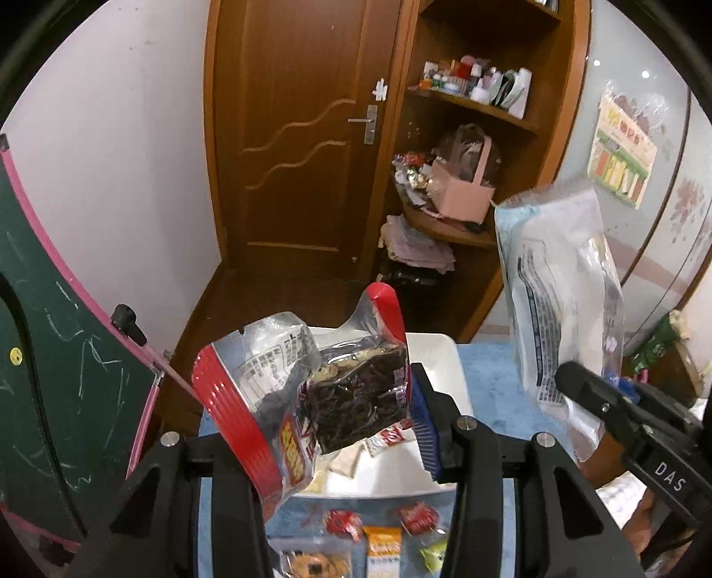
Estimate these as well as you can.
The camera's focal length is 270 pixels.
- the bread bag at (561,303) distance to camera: 11.2 cm
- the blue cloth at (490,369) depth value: 49.0 cm
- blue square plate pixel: not visible
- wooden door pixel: (302,134)
